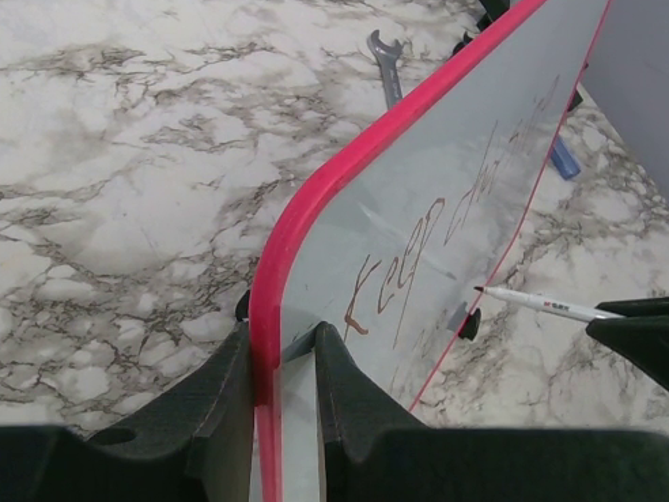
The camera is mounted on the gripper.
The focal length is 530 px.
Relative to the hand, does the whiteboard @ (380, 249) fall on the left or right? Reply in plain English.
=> In this image, the whiteboard @ (380, 249) sits on the gripper's right.
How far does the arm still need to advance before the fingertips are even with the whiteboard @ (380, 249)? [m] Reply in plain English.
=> Ignoring sideways offset, the whiteboard @ (380, 249) is ahead of the fingertips along the gripper's axis by 0.029 meters.
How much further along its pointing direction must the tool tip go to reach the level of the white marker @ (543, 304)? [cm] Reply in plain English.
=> In the gripper's forward direction, the gap from the tips to the white marker @ (543, 304) measures 12.4 centimeters.
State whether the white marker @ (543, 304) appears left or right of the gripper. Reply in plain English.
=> With the gripper as reference, the white marker @ (543, 304) sits to the right.
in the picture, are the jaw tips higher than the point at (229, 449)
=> Yes.
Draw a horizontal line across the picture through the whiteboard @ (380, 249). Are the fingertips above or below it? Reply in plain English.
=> In the picture, the fingertips are below the whiteboard @ (380, 249).
